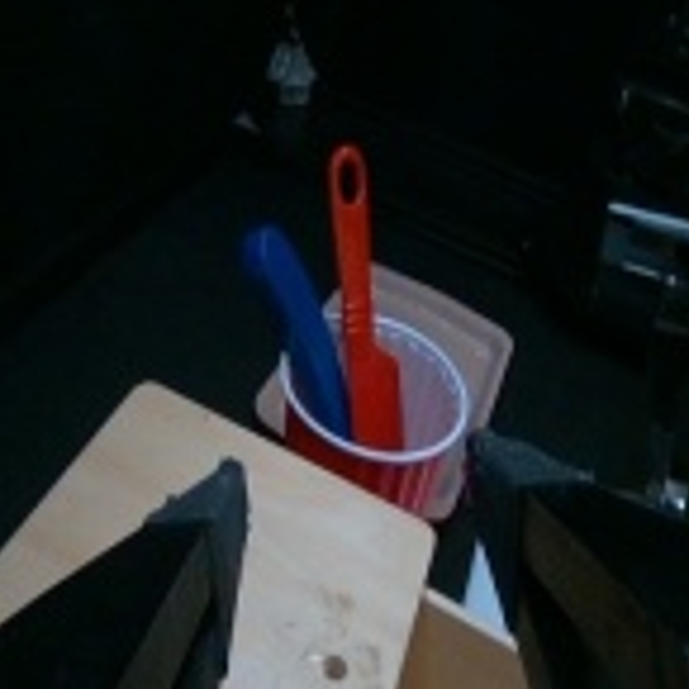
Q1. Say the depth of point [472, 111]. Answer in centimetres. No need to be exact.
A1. 93 cm.

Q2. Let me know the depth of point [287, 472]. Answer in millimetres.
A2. 356 mm.

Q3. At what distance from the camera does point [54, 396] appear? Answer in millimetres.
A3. 562 mm.

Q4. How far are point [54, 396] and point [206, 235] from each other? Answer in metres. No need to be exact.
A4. 0.24 m.

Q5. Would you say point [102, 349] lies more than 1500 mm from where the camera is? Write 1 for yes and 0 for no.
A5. 0

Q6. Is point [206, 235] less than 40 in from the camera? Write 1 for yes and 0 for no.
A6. 1

